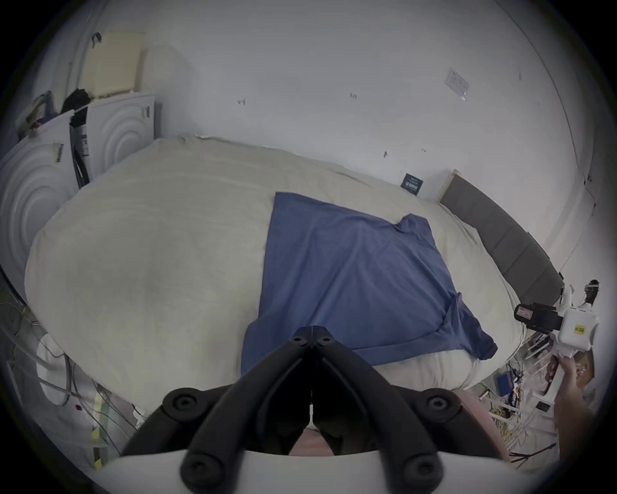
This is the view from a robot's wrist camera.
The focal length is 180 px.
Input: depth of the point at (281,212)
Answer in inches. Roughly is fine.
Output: 18 in
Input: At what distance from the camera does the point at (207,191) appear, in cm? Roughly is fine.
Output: 45 cm
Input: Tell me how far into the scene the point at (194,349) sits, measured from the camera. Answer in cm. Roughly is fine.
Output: 19 cm
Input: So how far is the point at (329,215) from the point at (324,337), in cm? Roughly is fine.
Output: 46 cm
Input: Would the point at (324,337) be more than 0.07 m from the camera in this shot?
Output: Yes
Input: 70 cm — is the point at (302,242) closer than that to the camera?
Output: Yes
